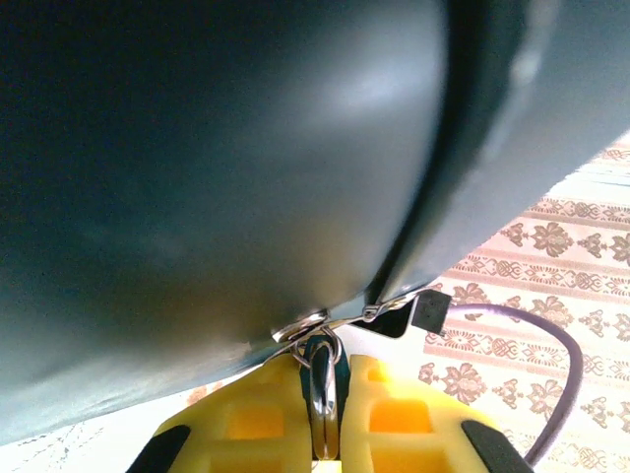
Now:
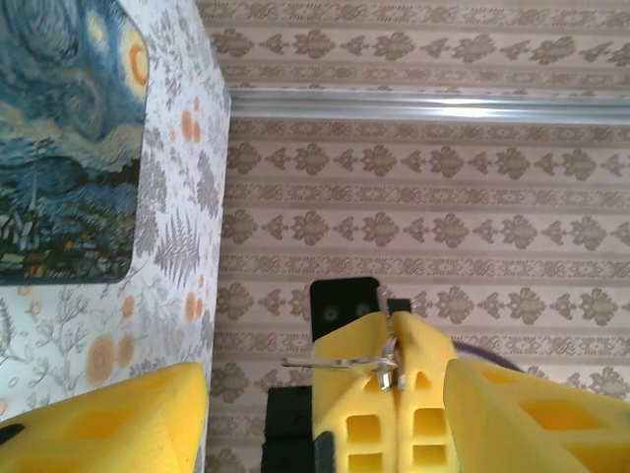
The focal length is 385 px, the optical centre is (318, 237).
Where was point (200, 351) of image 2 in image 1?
hidden
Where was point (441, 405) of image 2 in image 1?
moved
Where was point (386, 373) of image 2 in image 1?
moved
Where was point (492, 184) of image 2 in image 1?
[606, 271]
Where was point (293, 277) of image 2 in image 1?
hidden
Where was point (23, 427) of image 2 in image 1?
on the gripper
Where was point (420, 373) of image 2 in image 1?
moved
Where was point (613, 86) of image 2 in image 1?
out of view
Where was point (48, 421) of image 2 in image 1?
on the gripper
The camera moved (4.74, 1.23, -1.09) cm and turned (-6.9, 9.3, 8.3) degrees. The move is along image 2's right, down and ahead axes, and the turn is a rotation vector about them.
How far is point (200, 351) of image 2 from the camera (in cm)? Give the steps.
In image 1: hidden, so can't triangulate
Depth by eye ≈ 56.5 cm
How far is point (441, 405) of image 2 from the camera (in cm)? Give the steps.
In image 1: it moved, so can't triangulate
Depth by eye ≈ 11.0 cm
